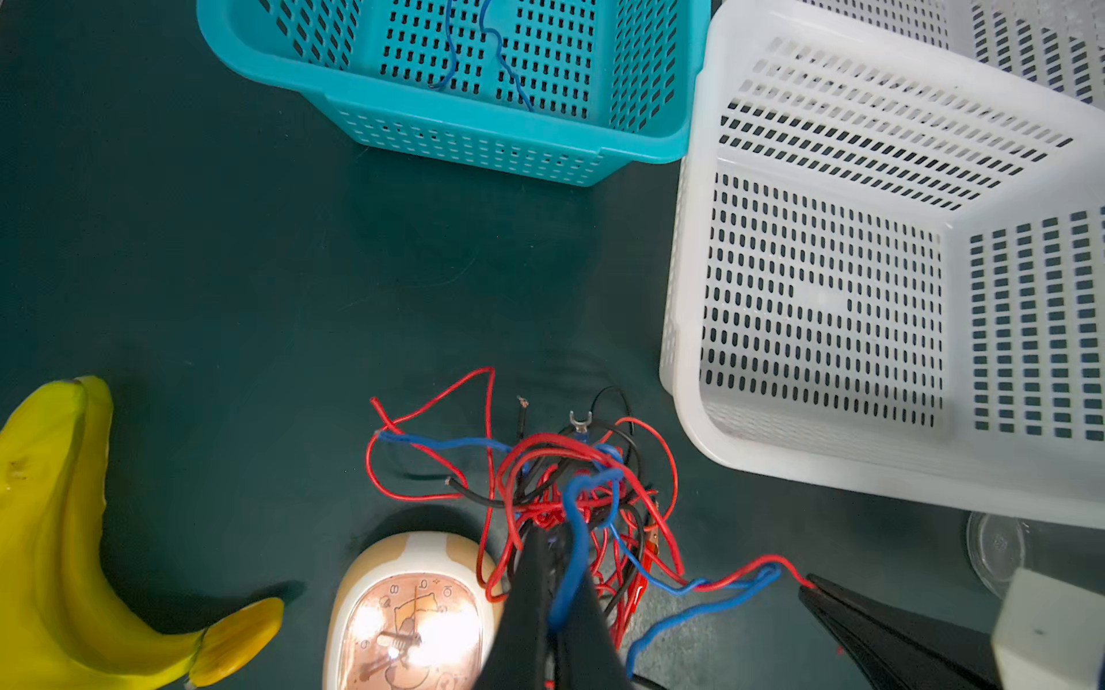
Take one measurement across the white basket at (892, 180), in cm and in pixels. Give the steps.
Real span ~ 26.8 cm
Edges: (871, 492), (937, 47)
Apparent span = sqrt((937 - 871)**2 + (492 - 47)**2) = 450 px
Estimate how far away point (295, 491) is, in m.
0.250
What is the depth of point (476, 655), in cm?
22.3
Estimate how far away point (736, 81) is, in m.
0.272
